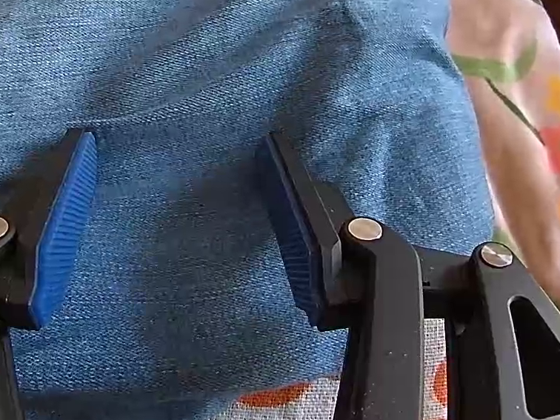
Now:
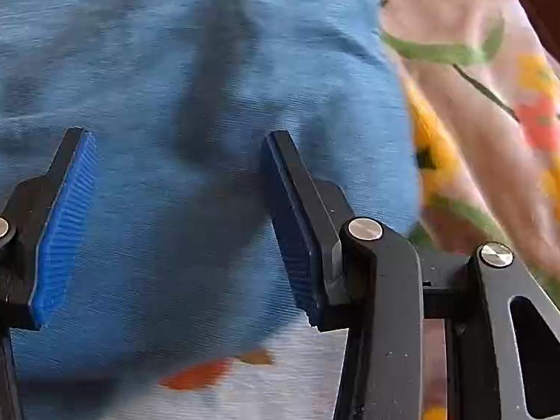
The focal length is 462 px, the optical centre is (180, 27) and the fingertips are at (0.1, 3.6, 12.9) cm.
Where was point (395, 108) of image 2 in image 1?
[472, 123]
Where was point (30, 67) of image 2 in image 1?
[115, 60]
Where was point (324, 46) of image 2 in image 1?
[416, 55]
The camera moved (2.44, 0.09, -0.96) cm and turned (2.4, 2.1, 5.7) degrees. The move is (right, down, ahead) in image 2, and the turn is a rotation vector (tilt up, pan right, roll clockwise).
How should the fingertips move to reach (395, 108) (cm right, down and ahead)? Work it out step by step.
In image 1: (472, 123)
Lens distortion: too large to triangulate
Estimated depth: about 14.2 cm
Right of the camera: about 7.3 cm
Down from the camera: about 2.8 cm
Offset = (right, down, depth) - fingertips = (7.3, 2.8, 14.2) - (0.1, 3.6, 12.9) = (7.2, -0.8, 1.3) cm
Between the fingers? no
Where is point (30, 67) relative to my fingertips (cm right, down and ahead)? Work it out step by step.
In image 1: (115, 60)
Lens distortion: too large to triangulate
Estimated depth: about 14.5 cm
Right of the camera: about -4.9 cm
Down from the camera: about 1.3 cm
Offset = (right, down, depth) - fingertips = (-4.9, 1.3, 14.5) - (0.1, 3.6, 12.9) = (-5.0, -2.3, 1.6) cm
Between the fingers? no
